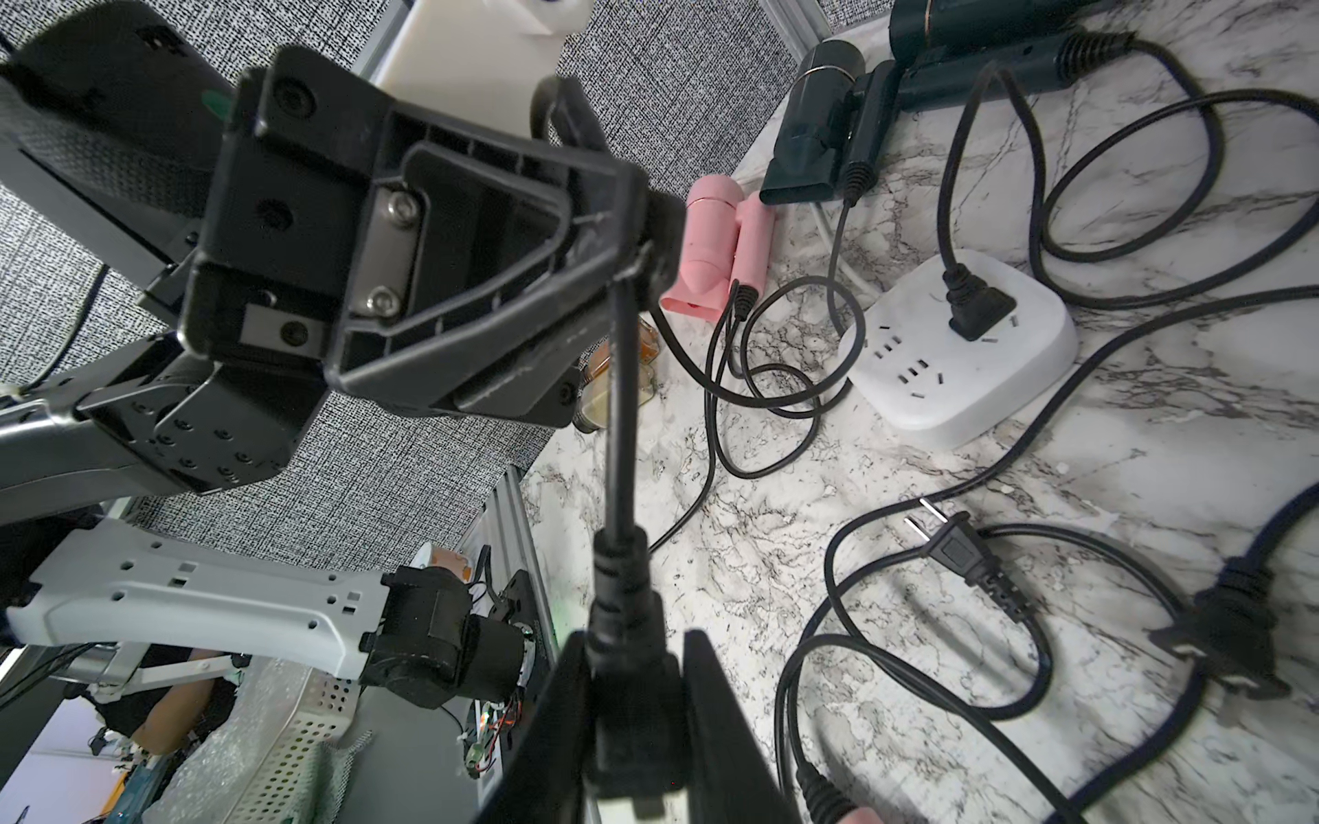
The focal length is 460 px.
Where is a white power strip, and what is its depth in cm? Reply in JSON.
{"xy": [941, 384], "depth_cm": 25.4}
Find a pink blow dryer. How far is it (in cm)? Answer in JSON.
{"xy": [730, 221], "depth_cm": 49.0}
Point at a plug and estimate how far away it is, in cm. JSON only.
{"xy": [955, 544], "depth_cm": 22.0}
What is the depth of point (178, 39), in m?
0.137
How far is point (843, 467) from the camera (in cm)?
30.7
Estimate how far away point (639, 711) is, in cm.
7.5
